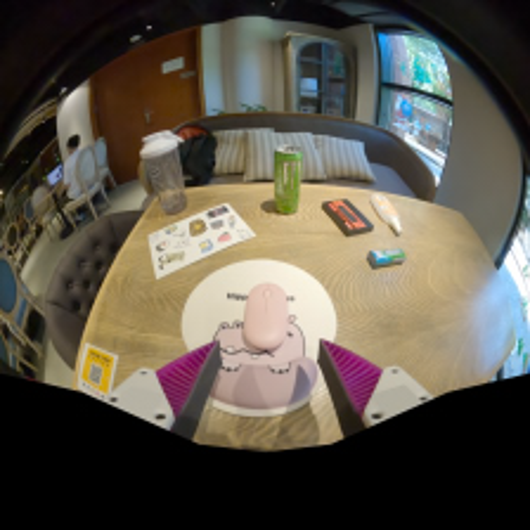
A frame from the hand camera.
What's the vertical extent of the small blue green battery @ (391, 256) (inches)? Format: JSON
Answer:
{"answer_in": 0.9}
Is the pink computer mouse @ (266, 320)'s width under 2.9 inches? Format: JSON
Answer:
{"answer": true}
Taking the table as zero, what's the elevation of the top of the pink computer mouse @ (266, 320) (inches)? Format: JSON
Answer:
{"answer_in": 0.8}
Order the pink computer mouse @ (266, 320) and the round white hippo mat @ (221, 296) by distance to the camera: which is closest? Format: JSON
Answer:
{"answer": "pink computer mouse"}
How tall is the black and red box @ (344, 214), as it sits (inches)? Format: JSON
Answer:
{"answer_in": 0.6}
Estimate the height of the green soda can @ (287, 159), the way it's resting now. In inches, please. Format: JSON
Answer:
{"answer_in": 5.8}
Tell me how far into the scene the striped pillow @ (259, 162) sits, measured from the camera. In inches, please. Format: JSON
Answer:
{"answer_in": 40.7}
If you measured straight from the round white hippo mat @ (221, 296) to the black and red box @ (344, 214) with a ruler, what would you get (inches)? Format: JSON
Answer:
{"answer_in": 12.7}
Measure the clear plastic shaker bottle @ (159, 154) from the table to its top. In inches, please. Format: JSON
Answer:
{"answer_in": 8.0}
